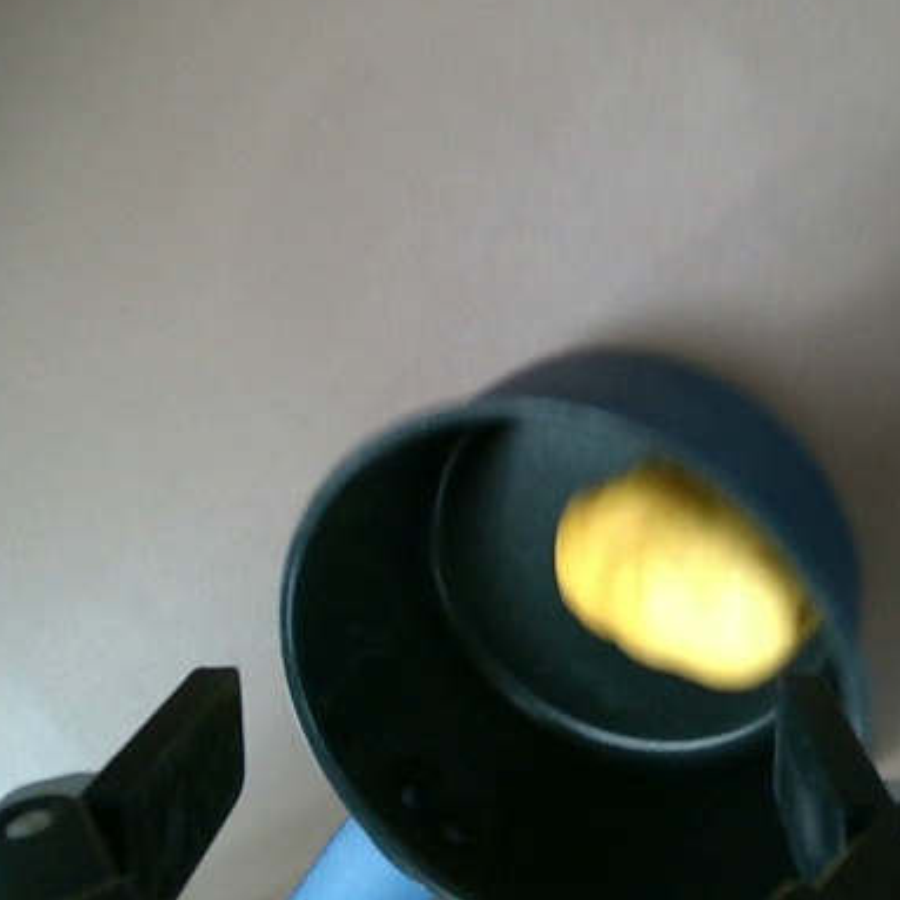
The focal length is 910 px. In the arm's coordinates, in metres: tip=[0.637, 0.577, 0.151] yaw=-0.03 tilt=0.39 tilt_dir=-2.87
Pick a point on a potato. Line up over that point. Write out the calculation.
Potato: at (668, 569)
Spot straight below the gripper: (672, 486)
Offset right in the image ≈ 0.002 m
Offset up in the image ≈ -0.021 m
Image right, in the arm's axes = (cos(yaw), sin(yaw)) = (cos(-0.03), sin(-0.03)) = (1.000, -0.030)
Image up, in the arm's axes = (-sin(yaw), cos(yaw)) = (0.030, 1.000)
Move = offset right · image right + offset up · image up = 0.002 · (1.000, -0.030) + (-0.021) · (0.030, 1.000) = (0.001, -0.021) m
Goal = tip + move = (0.637, 0.577) + (0.001, -0.021) = (0.638, 0.556) m
Distance to move = √(0.001² + (-0.021)²) = 0.021 m
Already lined up (within 0.02 m)? 0.021 ≥ 0.02, so no
